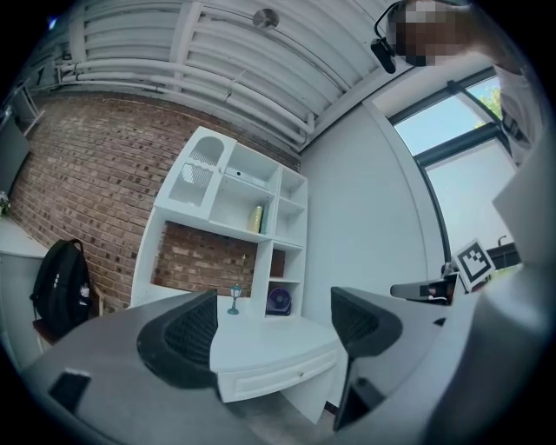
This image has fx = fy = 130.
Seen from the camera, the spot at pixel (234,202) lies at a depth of 105.5 centimeters.
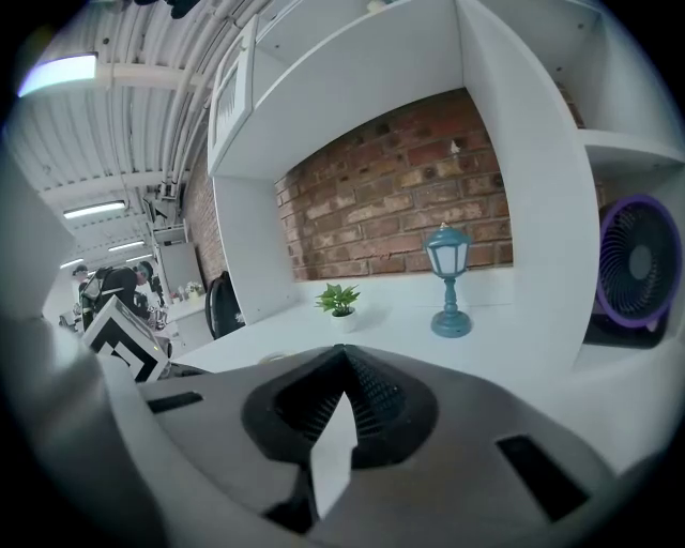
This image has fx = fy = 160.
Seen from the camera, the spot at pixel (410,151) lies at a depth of 38.0 centimeters.
